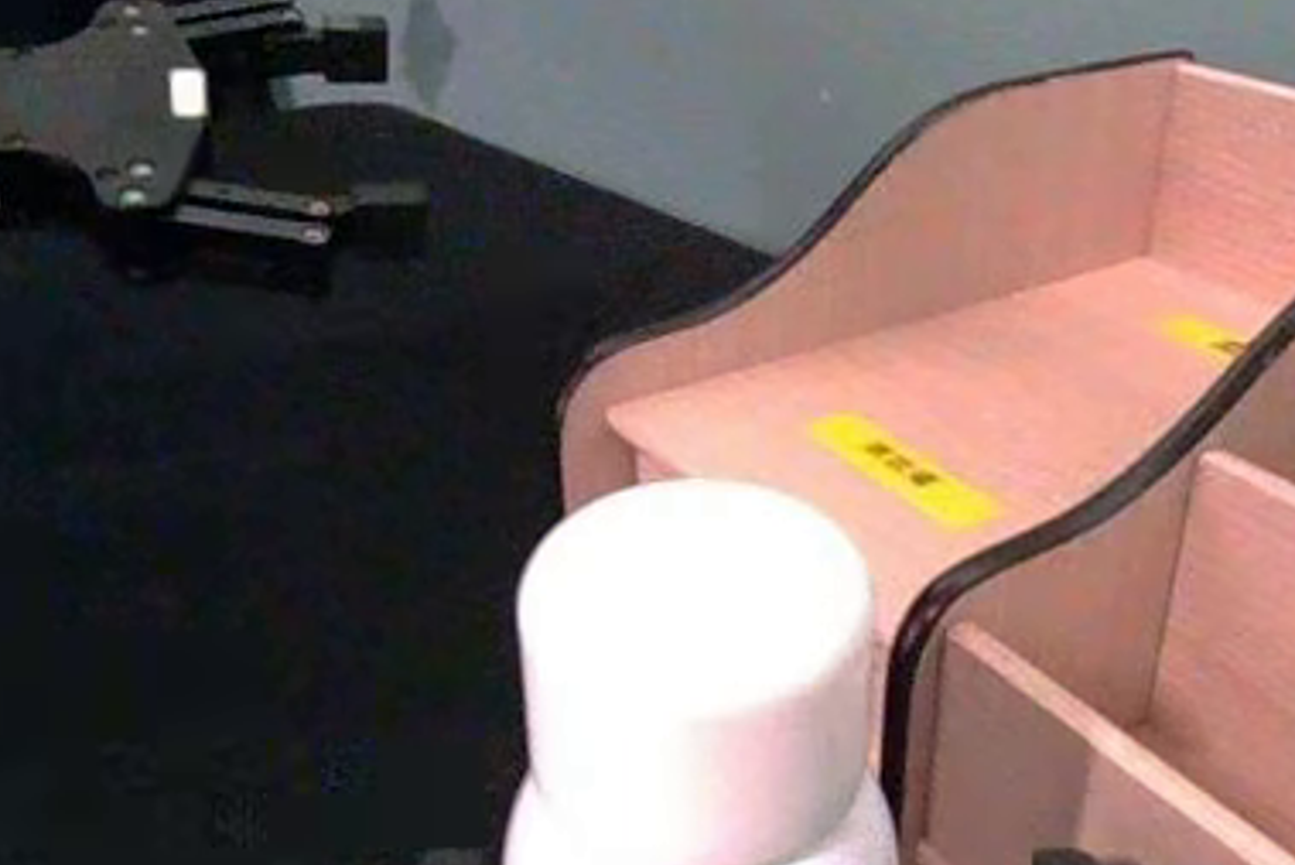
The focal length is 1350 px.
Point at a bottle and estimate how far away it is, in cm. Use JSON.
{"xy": [698, 832], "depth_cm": 12.7}
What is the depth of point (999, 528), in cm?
25.4
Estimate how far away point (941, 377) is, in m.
0.310
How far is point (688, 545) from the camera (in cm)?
13.4
